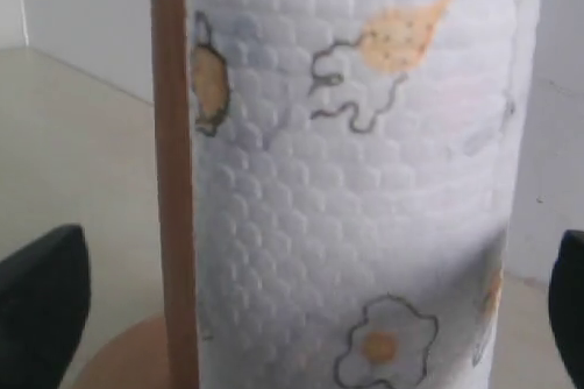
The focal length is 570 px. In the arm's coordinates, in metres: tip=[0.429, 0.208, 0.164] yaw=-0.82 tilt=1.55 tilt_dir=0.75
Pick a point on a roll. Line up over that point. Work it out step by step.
Roll: pixel (354, 185)
Spot straight below the gripper: (326, 265)
Error right in the picture ≈ 0.005 m
Error up in the picture ≈ -0.008 m (measured in the arm's xy plane; from this camera angle, the point appears above the landing spot)
Picture right, in the arm's axes = (cos(yaw), sin(yaw)) = (cos(-0.82), sin(-0.82)) = (0.682, -0.731)
Picture up, in the arm's axes = (-sin(yaw), cos(yaw)) = (0.731, 0.682)
Move = error right × picture right + error up × picture up = 0.005 × (0.682, -0.731) + (-0.008) × (0.731, 0.682) = (-0.002, -0.009) m
New position = tip + move = (0.429, 0.208) + (-0.002, -0.009) = (0.427, 0.199) m
Length of the move = √((-0.002)² + (-0.009)²) = 0.009 m
Already lined up (within 0.02 m)? 0.009 < 0.02, so yes
